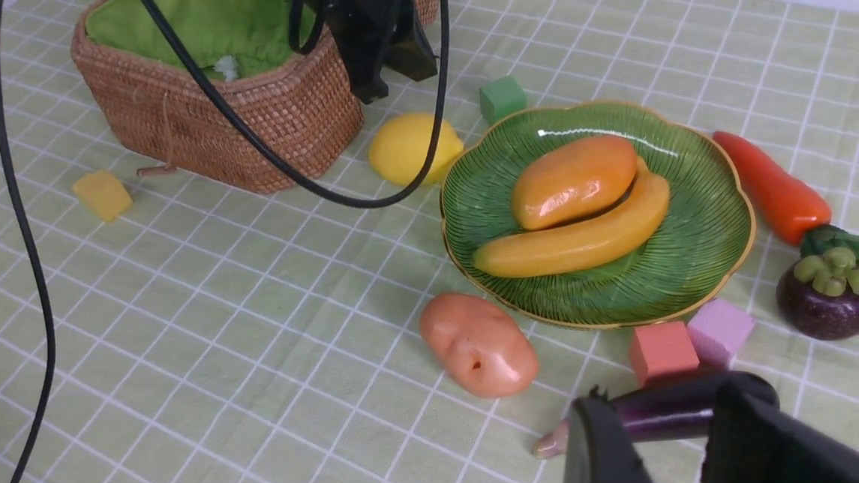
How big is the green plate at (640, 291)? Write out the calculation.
Actual size ≈ 24.7 cm
Edges: (443, 228), (748, 202)
Apparent size = sqrt((748 - 443)^2 + (228 - 202)^2) = 306 px
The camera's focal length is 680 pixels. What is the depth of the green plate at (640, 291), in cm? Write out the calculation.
Distance from the camera = focal length * actual size / apparent size = 680 * 24.7 / 306 = 54.9 cm
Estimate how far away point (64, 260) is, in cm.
66.3
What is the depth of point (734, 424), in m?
0.098
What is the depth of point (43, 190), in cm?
72.7
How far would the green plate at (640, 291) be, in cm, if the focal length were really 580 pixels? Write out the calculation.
Distance from the camera = focal length * actual size / apparent size = 580 * 24.7 / 306 = 46.8 cm
